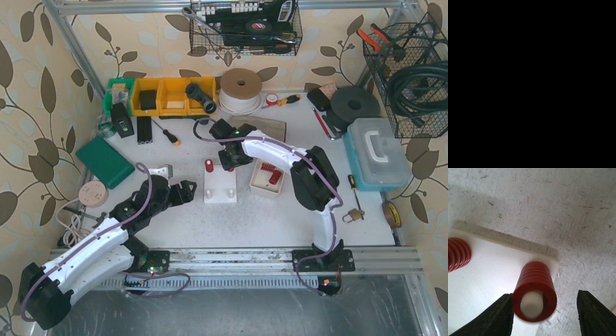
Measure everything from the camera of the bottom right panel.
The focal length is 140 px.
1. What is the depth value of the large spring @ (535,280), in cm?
8.5 cm.
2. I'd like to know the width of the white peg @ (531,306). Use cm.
1.3 cm.
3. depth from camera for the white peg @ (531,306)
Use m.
0.078 m.
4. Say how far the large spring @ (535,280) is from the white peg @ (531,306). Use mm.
15 mm.
